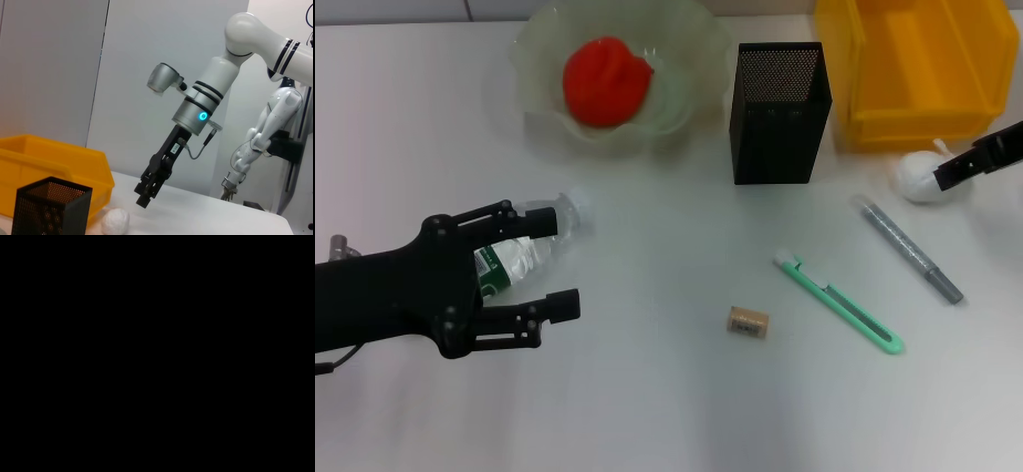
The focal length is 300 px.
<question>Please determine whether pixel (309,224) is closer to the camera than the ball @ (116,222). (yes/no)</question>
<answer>No.</answer>
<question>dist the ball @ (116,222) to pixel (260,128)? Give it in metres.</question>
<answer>1.82m.</answer>
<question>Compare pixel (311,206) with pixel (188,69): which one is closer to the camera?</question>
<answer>Pixel (188,69).</answer>
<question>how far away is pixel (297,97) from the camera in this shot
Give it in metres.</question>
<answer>1.90m.</answer>
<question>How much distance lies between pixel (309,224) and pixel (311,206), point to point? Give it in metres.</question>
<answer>0.11m.</answer>
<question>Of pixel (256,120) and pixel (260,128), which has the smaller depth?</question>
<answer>Pixel (260,128).</answer>
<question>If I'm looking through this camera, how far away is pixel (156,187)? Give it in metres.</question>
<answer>0.58m.</answer>
